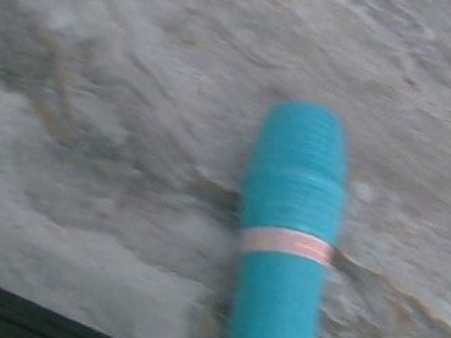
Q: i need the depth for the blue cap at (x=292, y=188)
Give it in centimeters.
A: 22.1 centimeters.
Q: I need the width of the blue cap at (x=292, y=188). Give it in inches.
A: 1.6 inches.
